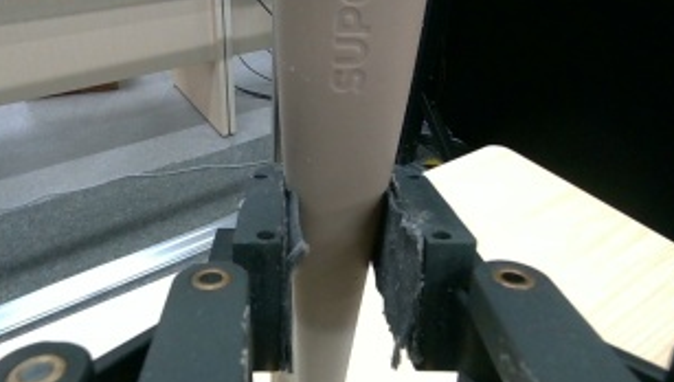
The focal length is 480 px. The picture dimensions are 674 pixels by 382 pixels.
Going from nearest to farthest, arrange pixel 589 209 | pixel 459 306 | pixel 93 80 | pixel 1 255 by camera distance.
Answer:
1. pixel 459 306
2. pixel 589 209
3. pixel 1 255
4. pixel 93 80

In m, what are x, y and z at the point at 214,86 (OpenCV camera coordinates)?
(-0.491, -0.416, 1.850)

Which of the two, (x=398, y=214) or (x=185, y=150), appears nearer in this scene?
(x=398, y=214)

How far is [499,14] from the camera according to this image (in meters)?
1.315

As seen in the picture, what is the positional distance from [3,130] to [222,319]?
7.340ft

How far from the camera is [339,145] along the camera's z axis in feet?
0.284

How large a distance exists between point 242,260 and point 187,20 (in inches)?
65.88

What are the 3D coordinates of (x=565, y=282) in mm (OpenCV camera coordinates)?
(228, 91, 505)

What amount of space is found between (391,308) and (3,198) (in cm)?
181.2

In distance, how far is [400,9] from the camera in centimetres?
7.6

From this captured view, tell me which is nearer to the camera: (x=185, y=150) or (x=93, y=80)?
(x=93, y=80)

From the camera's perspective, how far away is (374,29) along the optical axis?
7.6 centimetres

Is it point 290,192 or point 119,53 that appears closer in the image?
point 290,192

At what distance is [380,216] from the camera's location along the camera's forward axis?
10.0cm

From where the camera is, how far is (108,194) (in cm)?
157.8

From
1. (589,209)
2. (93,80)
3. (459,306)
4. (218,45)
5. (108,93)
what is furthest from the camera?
(108,93)

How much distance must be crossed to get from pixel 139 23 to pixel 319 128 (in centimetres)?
162.0

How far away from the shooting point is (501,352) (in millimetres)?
65

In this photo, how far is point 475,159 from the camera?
67.3cm

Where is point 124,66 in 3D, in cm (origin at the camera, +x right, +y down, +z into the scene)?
(-71.7, -41.7, 152.8)

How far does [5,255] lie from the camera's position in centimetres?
131.8

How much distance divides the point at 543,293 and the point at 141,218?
1.576 metres

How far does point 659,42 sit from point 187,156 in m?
1.470
